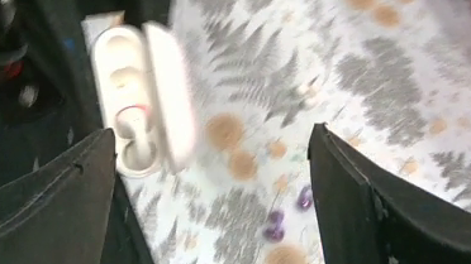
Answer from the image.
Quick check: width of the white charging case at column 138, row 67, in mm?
about 39mm

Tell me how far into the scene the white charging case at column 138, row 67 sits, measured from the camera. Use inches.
about 8.5in

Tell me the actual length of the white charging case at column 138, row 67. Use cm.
about 6.4cm

